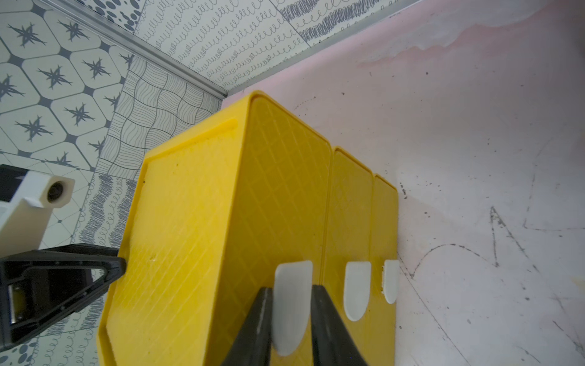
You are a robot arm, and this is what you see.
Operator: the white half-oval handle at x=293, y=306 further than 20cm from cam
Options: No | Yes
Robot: No
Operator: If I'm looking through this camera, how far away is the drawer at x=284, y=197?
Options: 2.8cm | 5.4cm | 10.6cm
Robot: 10.6cm
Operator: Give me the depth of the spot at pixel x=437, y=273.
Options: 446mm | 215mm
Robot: 215mm
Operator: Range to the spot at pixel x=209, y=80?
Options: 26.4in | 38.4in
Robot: 26.4in
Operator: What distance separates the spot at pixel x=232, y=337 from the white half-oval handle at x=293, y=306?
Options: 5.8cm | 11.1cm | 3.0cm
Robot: 3.0cm
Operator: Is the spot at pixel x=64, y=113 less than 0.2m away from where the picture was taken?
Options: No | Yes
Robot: No
